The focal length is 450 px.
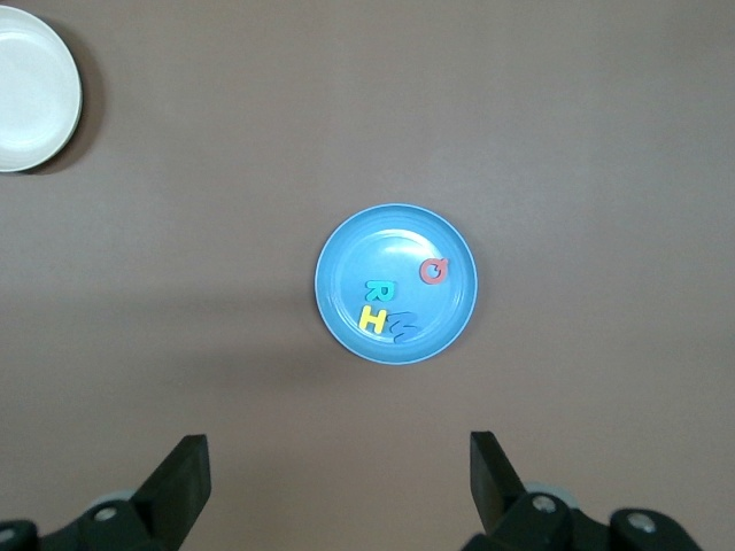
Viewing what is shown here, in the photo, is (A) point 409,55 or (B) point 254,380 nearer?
(A) point 409,55

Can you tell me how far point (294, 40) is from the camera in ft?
1.79

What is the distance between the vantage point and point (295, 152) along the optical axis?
0.56m

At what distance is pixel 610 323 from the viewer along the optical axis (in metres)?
0.56

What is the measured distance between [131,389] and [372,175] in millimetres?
427

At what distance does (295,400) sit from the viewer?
582 millimetres

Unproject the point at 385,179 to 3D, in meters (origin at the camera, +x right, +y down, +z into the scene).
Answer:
(0.019, -0.122, 0.556)

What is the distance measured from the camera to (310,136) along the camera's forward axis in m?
0.56

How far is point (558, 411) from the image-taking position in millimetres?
570

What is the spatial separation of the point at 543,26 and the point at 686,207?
28.2cm

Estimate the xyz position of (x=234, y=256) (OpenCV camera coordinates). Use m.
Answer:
(-0.174, -0.027, 0.571)

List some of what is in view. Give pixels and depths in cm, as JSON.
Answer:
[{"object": "beige plate", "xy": [36, 92], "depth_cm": 55.9}, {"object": "blue plate", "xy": [345, 247], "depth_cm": 55.3}]

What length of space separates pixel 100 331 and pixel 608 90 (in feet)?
2.35

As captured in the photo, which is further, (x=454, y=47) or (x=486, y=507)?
(x=454, y=47)

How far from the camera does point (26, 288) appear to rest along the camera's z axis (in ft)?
1.92

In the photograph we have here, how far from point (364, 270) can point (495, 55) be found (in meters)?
0.31

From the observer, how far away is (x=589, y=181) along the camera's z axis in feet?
1.79

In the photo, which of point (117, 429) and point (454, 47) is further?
point (117, 429)
